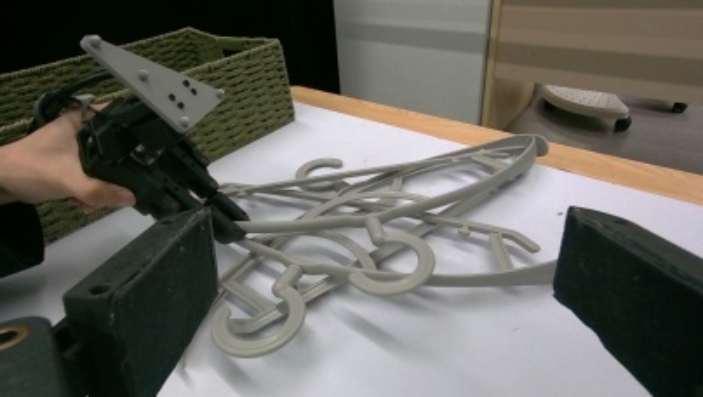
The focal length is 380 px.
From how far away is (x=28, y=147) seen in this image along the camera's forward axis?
0.282 m

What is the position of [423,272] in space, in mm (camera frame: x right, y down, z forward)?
(52, 53, 273)

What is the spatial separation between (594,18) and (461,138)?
1.005 metres

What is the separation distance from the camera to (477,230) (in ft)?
1.095

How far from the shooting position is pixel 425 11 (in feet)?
4.822

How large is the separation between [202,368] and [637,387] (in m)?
0.273

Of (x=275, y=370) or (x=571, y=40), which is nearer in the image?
(x=275, y=370)

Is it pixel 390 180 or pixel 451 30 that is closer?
pixel 390 180

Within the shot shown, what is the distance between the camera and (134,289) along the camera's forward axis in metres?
0.062

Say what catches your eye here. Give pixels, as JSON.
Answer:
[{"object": "hangers", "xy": [392, 216]}]

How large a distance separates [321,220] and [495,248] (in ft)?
0.487

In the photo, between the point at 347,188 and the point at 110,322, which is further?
the point at 347,188

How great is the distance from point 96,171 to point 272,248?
14.7cm

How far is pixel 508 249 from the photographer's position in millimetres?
321

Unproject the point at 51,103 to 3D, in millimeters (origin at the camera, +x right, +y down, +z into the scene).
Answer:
(-232, -73, 289)

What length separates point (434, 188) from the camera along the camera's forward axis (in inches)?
15.78

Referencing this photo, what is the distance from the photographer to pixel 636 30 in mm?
1117

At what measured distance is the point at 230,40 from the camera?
59.9cm
